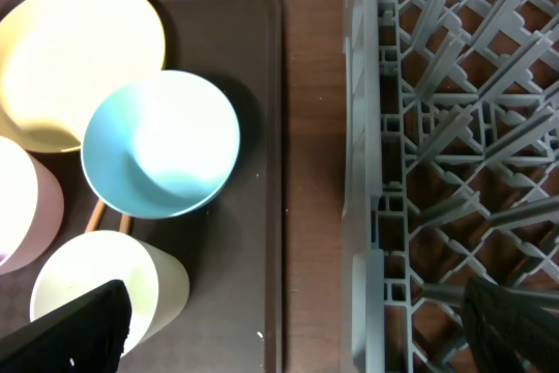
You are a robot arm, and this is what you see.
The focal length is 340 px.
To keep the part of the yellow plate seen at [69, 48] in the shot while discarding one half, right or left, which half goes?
right
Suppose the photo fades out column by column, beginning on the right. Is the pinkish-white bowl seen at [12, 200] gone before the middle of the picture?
no
